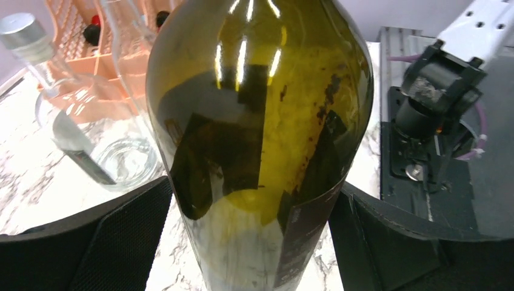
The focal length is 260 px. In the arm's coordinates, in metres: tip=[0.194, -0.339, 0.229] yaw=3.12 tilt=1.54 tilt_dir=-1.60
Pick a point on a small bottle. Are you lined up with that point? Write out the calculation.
Small bottle: pixel (133, 34)
Spot straight below the gripper: (257, 273)
Error right in the picture ≈ -0.110 m
Error up in the picture ≈ 0.161 m
Picture right, in the arm's axes = (cos(yaw), sin(yaw)) = (cos(3.12), sin(3.12)) = (-1.000, 0.022)
Picture up, in the arm's axes = (-sin(yaw), cos(yaw)) = (-0.022, -1.000)
Move = error right × picture right + error up × picture up = -0.110 × (-1.000, 0.022) + 0.161 × (-0.022, -1.000) = (0.106, -0.163) m
Goal = tip + move = (0.194, -0.339) + (0.106, -0.163) = (0.300, -0.502) m
Length of the move = √(0.106² + (-0.163)²) = 0.194 m
Lined up (within 0.02 m)? 0.194 ≥ 0.02, so no
